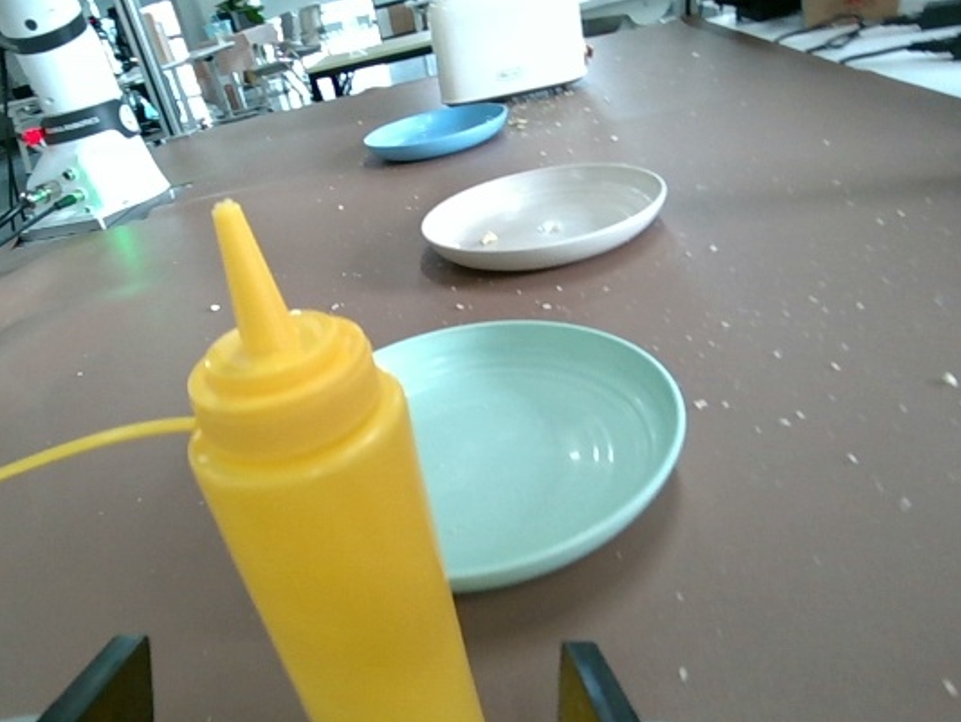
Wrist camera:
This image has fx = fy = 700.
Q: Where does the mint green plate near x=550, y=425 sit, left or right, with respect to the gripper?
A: Hmm, right.
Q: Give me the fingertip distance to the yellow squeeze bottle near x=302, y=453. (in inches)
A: 2.5 inches.
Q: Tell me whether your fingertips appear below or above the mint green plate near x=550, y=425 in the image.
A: The fingertips appear below the mint green plate near x=550, y=425 in the image.
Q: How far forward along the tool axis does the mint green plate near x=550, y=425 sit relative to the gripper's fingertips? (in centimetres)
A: Looks like 18.9 centimetres.
